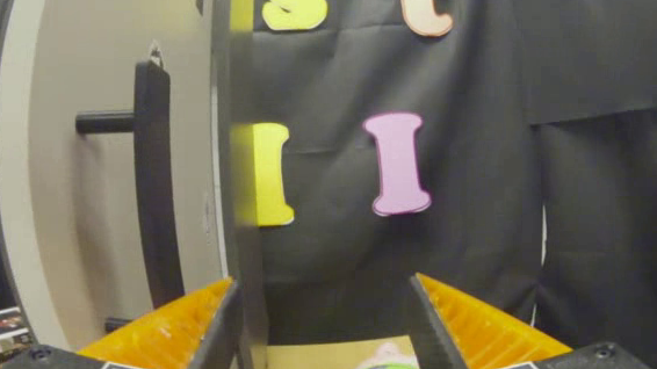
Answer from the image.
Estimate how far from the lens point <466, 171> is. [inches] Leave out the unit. 41.5
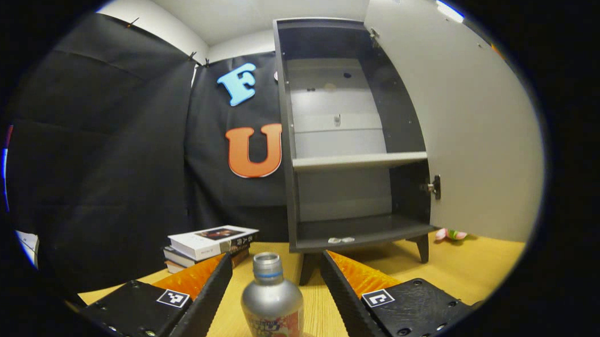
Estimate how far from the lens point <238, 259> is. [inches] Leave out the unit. 18.5
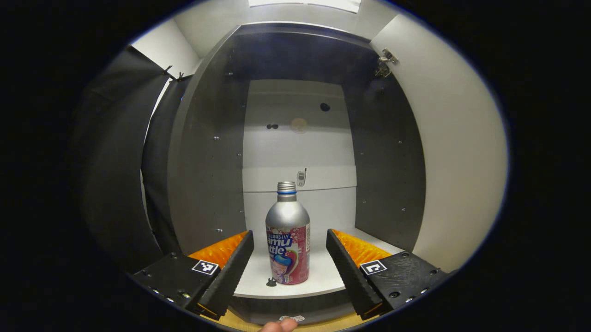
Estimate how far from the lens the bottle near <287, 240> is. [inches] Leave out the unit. 6.3
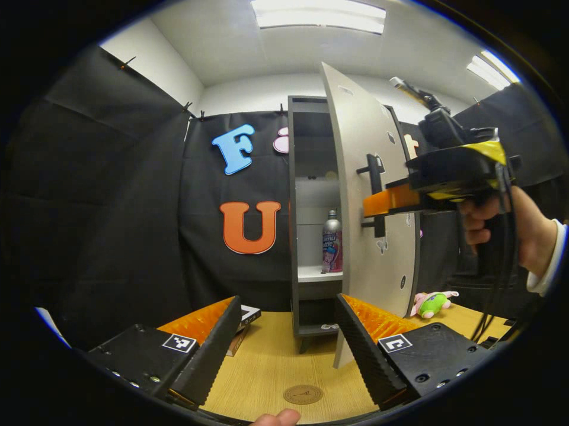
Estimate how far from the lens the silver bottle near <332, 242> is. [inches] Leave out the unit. 19.8
